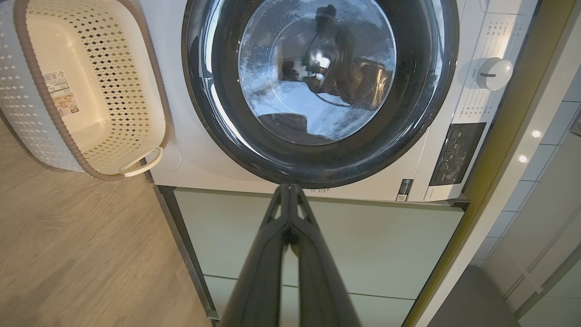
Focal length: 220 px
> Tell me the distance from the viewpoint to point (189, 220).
69.8 centimetres
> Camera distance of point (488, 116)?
42.1 centimetres
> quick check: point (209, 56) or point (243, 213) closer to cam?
point (209, 56)
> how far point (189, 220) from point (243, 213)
19.7 centimetres
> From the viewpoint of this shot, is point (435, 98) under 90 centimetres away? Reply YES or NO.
YES
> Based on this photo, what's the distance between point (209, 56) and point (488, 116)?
55.5 centimetres
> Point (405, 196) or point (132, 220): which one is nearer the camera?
point (405, 196)
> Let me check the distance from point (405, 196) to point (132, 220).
71.4 centimetres
